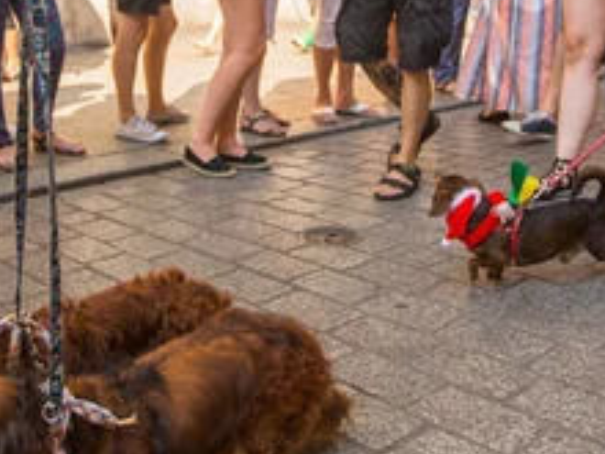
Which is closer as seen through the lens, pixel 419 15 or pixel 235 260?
pixel 235 260

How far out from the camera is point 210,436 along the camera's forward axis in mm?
1907

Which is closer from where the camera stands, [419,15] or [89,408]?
[89,408]

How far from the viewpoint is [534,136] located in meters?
6.05

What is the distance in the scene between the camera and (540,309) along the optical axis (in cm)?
319

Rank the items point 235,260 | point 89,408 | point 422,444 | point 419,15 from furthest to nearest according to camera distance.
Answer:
point 419,15 → point 235,260 → point 422,444 → point 89,408

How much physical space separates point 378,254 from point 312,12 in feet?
24.4

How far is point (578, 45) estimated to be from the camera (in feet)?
14.1

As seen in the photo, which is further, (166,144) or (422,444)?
(166,144)

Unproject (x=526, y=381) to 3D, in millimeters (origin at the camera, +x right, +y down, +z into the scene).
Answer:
(640, 432, 2645)

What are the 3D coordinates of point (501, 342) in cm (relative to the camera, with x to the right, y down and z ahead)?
(63, 36, 291)

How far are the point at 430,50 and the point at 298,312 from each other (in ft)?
5.93

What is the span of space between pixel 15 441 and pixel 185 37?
858cm

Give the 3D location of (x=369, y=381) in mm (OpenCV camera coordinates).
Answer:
(195, 430, 2664)

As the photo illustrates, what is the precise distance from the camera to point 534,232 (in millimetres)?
3319

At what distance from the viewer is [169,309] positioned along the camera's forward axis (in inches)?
98.0

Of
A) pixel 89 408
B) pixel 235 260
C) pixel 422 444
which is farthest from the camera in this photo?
pixel 235 260

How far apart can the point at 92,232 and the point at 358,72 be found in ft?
16.4

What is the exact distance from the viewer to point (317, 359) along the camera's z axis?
7.25ft

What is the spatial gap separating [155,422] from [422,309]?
153 centimetres

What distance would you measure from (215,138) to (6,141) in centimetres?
110

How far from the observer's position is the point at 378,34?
4.66m

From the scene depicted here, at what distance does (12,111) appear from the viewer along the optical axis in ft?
20.9
